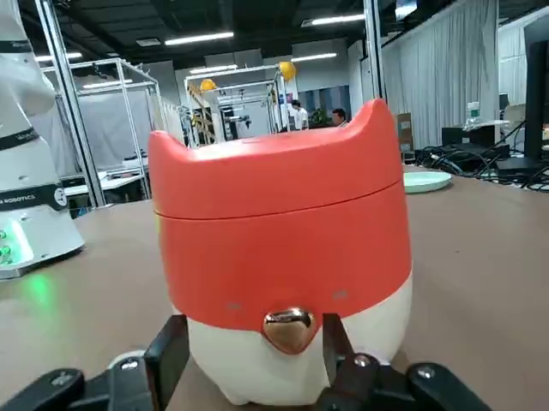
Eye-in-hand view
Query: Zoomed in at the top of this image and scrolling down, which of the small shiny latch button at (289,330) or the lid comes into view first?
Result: the lid
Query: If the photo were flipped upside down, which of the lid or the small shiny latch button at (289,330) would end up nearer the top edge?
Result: the small shiny latch button
